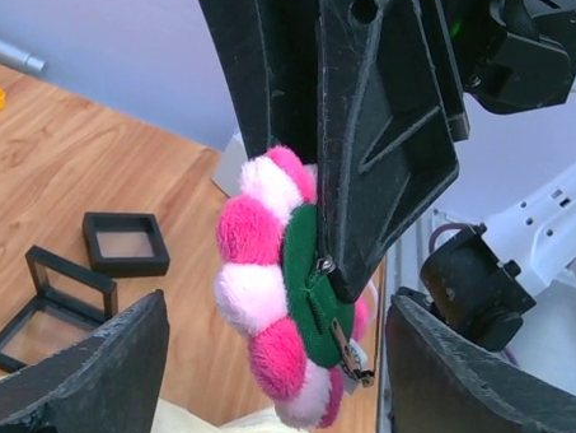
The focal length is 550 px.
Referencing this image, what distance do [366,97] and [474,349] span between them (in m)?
0.09

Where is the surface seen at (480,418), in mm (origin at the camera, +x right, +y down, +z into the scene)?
(29, 30, 81)

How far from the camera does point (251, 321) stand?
114 millimetres

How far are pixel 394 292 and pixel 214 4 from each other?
1.626 ft

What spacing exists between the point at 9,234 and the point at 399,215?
1.422 ft

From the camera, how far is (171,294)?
505 mm

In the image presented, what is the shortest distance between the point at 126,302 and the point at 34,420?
1.404 feet

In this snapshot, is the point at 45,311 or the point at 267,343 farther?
the point at 45,311

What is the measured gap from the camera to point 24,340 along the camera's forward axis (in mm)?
417

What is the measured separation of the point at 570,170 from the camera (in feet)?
1.45

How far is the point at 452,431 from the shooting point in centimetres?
9.3

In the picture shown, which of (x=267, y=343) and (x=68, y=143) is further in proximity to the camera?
(x=68, y=143)

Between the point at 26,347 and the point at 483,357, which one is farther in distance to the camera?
the point at 26,347

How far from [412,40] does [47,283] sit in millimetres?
367

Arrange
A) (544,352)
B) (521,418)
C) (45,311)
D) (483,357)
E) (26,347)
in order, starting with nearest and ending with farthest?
(521,418), (483,357), (26,347), (45,311), (544,352)

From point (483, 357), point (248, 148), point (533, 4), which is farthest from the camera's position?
point (533, 4)

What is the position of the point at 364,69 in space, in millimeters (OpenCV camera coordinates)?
(21, -40, 153)

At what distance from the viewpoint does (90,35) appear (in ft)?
2.44

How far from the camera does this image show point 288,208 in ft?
0.42

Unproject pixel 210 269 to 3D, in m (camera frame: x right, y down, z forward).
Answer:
(-0.078, 0.053, 0.550)

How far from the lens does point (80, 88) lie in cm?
78.8

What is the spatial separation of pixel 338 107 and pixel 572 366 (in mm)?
604

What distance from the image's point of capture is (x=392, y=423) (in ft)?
1.56
